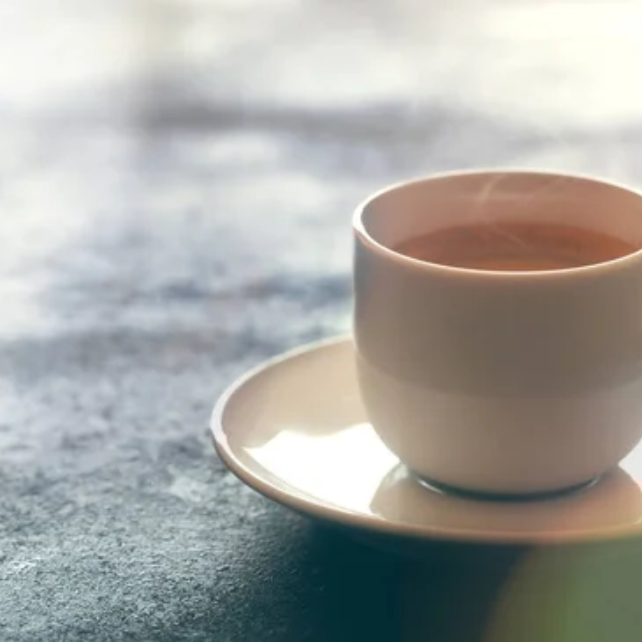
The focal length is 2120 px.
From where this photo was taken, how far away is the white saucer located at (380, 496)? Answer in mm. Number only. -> 545
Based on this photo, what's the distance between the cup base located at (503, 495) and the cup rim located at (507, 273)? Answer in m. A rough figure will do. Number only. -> 0.06
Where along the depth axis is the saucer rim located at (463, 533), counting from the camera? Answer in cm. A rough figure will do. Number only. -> 51
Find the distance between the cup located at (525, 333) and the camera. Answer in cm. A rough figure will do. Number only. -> 52
